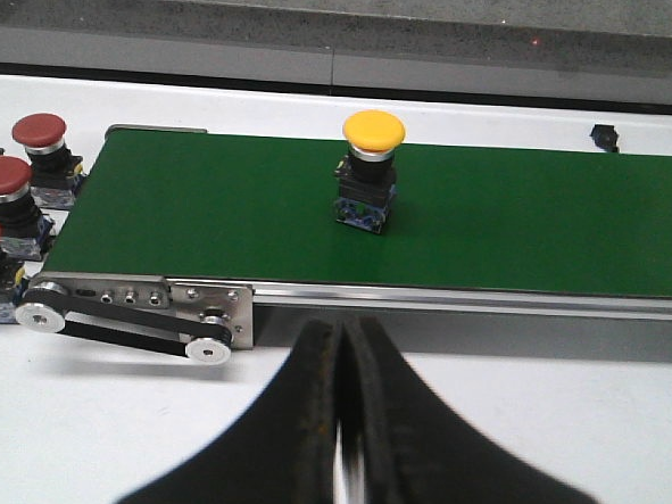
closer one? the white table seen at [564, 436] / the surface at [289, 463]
The nearer one is the surface at [289, 463].
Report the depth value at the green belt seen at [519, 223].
Its depth is about 0.389 m.
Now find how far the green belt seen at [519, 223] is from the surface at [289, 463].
Roughly 0.351 m in a straight line.
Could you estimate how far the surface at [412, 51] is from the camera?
Close to 0.577 m.
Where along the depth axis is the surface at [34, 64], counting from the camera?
The surface at [34, 64] sits about 0.604 m away.
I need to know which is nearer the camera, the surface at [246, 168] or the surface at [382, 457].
Pretty sure it's the surface at [382, 457].
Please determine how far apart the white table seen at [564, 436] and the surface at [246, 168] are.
The distance is about 0.282 m.
